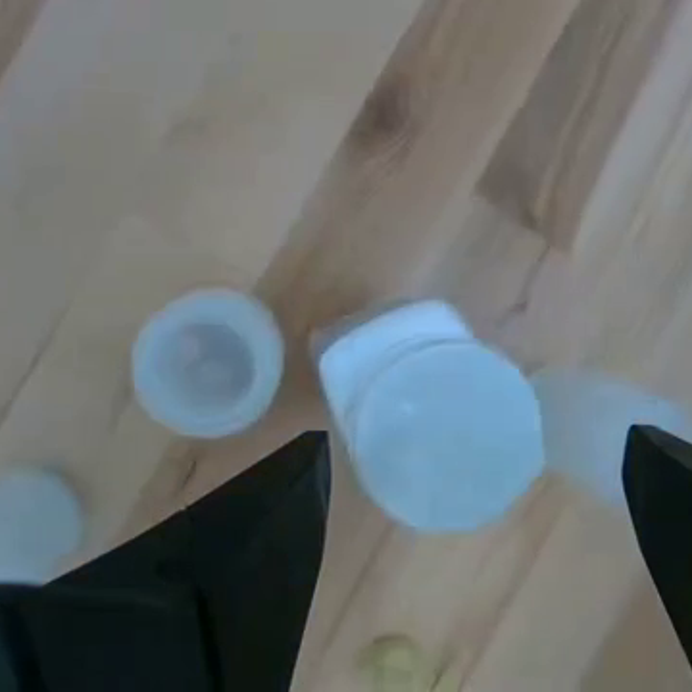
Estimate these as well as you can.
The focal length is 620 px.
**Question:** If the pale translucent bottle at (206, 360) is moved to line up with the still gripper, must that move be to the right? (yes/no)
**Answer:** Yes

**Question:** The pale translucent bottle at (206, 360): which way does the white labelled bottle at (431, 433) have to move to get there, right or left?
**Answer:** left

